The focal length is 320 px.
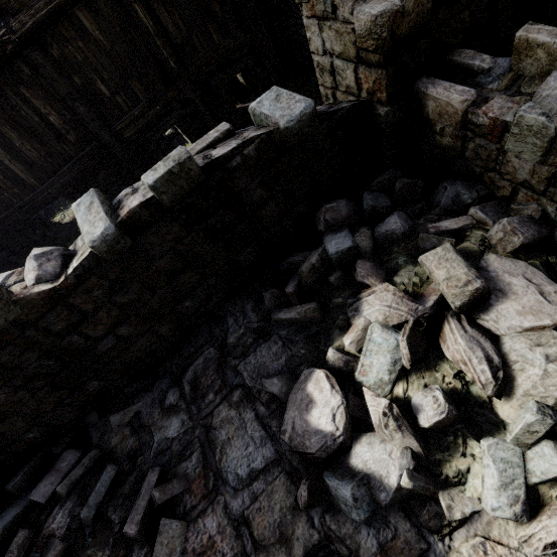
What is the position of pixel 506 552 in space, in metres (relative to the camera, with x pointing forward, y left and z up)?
(2.74, -1.88, -2.28)

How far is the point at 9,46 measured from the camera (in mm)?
6233

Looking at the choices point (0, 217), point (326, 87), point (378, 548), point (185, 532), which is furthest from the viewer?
point (0, 217)

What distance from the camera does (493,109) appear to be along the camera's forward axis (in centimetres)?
339

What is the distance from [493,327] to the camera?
3162 mm

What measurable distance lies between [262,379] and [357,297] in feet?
5.31

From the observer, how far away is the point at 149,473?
3.97 metres

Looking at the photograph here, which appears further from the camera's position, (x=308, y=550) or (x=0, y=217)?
(x=0, y=217)

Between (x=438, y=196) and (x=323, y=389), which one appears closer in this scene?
(x=323, y=389)

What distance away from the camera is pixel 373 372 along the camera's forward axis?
3433 millimetres

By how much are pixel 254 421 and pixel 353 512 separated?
1.45m

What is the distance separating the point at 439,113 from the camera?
12.6 ft

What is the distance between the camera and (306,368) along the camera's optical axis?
3.72m

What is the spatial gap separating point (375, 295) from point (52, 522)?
15.3 feet

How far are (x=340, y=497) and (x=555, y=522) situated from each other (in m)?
1.68

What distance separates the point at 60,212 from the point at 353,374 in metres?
13.0

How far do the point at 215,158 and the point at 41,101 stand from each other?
6420mm

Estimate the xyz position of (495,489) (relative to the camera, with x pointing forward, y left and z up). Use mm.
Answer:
(2822, -1840, -1803)

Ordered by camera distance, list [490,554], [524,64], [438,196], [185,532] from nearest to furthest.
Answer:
[490,554]
[524,64]
[185,532]
[438,196]

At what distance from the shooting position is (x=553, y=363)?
107 inches

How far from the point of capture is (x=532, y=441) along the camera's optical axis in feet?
9.13

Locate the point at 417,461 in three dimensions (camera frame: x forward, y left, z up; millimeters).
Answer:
(3062, -1294, -1723)
